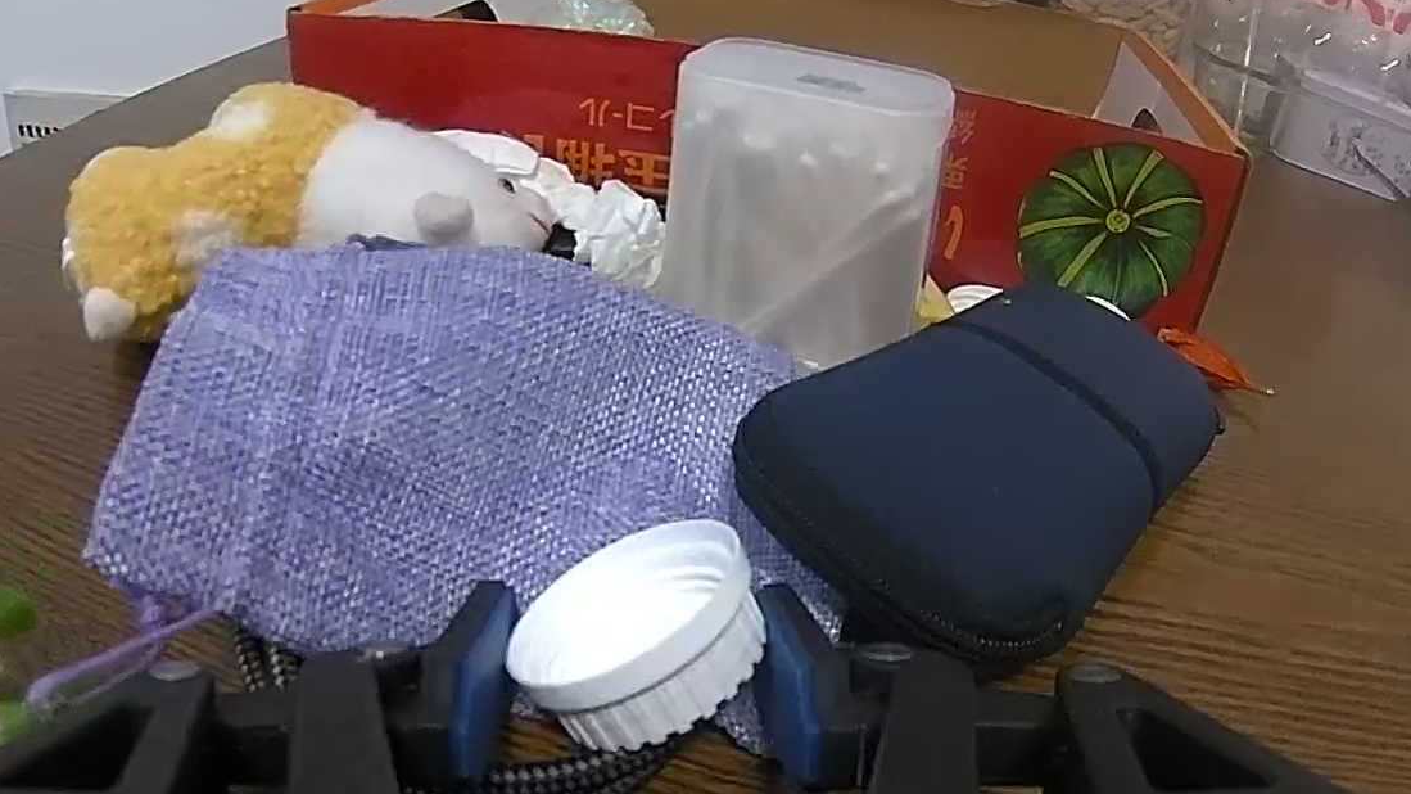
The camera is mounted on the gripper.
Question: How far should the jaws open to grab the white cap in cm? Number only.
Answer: 3.4

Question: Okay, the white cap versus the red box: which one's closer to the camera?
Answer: white cap

